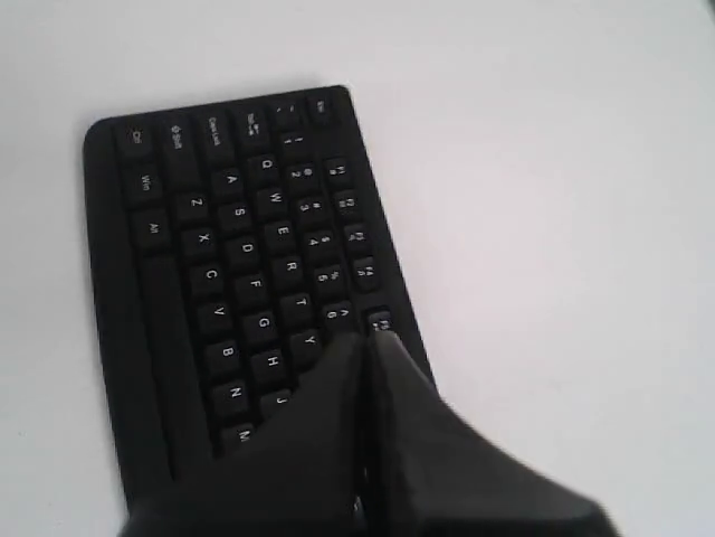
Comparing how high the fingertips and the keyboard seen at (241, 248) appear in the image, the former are lower.
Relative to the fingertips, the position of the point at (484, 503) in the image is lower.
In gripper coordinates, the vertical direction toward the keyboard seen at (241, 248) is down.
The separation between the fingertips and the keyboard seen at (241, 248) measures 16.1 cm.
